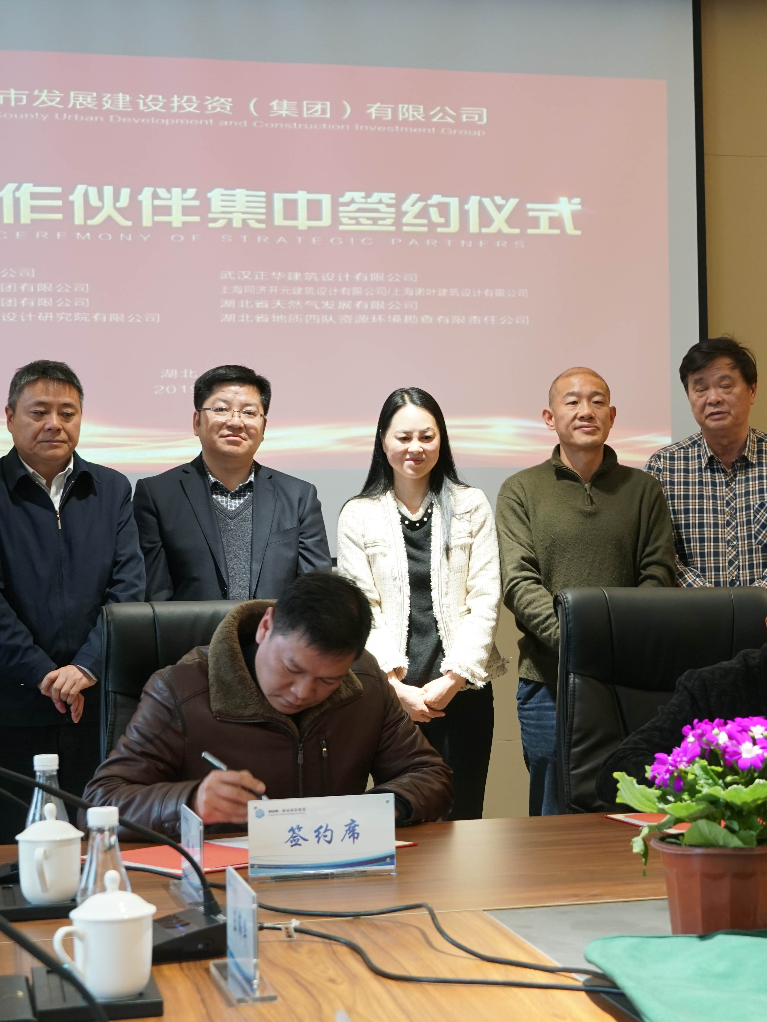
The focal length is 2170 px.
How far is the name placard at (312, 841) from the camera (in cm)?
308.9
